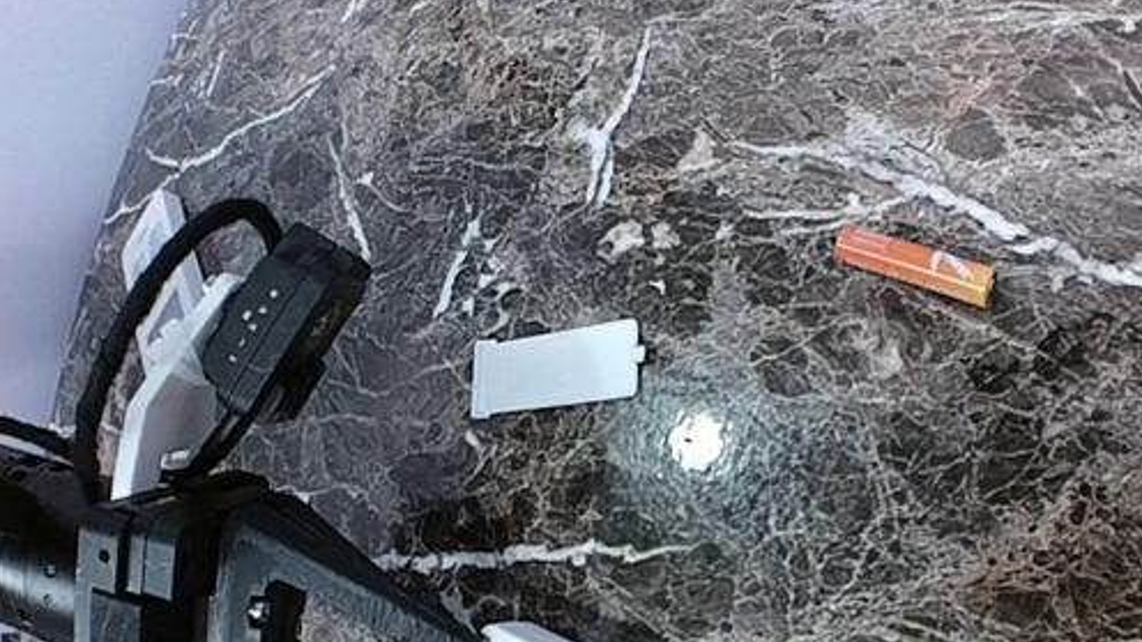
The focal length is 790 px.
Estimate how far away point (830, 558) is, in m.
0.20
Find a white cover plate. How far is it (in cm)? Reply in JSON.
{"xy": [558, 369], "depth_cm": 24.5}
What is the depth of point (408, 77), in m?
0.32
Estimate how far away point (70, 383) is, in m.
0.47
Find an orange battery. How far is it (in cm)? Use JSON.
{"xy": [915, 265], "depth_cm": 18.6}
